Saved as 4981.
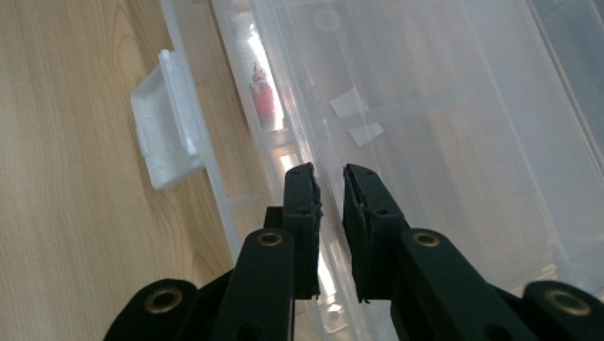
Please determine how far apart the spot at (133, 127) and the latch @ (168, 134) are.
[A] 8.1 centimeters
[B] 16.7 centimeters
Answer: [A]
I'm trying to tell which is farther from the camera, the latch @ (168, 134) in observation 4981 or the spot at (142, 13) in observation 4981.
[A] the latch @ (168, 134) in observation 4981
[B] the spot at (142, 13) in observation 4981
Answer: [B]
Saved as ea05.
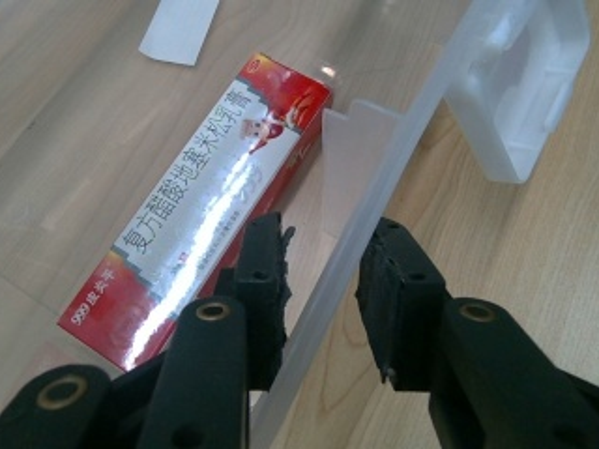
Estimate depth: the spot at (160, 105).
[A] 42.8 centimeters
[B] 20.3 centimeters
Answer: [B]
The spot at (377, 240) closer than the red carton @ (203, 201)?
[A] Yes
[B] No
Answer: [A]
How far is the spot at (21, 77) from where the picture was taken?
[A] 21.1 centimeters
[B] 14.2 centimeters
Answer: [A]
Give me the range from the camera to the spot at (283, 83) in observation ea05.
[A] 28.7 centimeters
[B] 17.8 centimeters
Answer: [B]
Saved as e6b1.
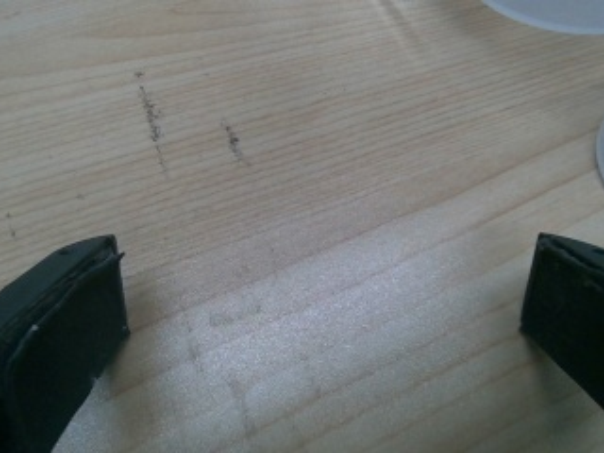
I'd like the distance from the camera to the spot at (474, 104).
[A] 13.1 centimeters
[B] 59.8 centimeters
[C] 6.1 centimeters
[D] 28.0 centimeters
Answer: [A]
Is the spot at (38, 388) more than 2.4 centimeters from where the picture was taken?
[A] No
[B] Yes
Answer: [B]
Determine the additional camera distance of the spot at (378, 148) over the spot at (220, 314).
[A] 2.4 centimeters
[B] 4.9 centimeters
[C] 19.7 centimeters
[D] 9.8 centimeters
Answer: [A]
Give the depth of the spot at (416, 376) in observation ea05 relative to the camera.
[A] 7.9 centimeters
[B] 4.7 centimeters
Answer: [A]
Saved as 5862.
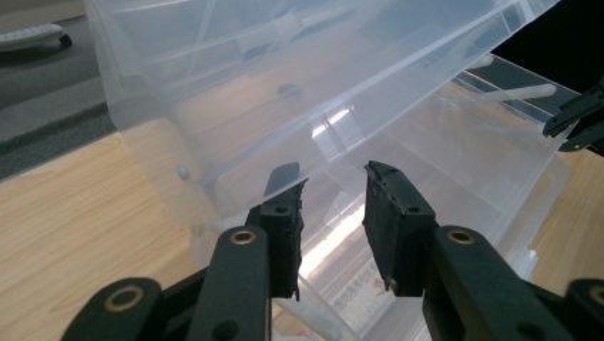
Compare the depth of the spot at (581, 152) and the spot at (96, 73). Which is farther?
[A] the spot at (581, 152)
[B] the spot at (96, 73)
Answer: [B]
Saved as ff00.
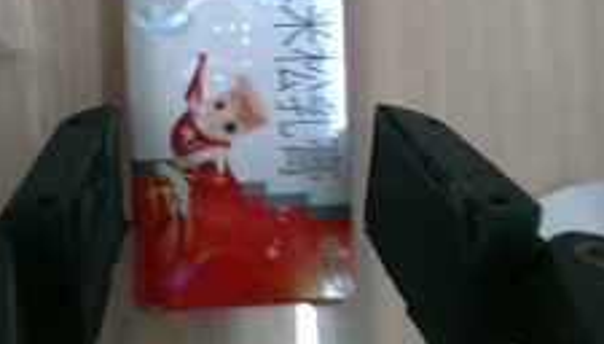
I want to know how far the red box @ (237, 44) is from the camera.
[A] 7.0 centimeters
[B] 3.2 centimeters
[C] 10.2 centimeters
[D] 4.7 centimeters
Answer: [C]
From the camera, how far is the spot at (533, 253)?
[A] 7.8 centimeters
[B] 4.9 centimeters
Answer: [A]
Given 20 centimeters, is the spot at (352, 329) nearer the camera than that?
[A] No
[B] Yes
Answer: [B]
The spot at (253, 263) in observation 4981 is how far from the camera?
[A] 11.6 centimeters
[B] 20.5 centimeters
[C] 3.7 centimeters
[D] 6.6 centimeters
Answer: [D]
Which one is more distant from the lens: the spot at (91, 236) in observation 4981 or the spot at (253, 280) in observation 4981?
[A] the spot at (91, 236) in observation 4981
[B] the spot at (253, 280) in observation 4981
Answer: [A]
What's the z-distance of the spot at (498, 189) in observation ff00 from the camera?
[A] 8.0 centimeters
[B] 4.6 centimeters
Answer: [A]
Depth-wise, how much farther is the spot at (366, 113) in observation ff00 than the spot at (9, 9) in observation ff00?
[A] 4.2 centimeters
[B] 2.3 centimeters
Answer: [B]
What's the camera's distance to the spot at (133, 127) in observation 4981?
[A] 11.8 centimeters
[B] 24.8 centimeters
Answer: [B]
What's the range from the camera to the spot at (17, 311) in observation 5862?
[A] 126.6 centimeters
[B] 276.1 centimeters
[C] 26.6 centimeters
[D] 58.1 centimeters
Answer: [C]
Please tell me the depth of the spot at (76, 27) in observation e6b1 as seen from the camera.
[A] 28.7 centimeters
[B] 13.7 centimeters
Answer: [B]
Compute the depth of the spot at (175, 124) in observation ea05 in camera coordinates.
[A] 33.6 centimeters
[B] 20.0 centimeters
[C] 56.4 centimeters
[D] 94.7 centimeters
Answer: [B]
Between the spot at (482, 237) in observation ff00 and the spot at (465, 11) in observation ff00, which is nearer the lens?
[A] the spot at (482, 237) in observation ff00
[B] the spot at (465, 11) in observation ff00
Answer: [A]
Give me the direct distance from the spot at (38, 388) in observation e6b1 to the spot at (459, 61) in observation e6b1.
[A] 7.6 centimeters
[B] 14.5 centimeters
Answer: [B]
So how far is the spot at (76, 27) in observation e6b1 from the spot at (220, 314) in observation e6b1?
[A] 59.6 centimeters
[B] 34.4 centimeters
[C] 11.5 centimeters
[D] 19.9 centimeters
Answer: [C]
